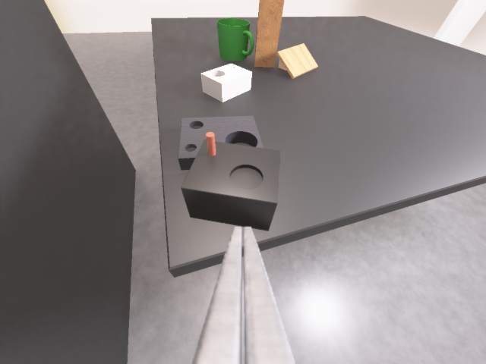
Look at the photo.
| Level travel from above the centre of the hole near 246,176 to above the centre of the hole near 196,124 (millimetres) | 156mm |
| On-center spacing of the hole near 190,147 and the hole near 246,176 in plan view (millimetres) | 110mm |
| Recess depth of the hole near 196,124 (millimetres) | 9mm |
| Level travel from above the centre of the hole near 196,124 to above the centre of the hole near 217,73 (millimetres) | 166mm |
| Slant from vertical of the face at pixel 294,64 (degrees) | 56° |
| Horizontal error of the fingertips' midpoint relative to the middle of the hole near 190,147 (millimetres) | 187mm |
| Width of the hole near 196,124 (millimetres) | 22mm |
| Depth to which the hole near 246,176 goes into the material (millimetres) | 5mm |
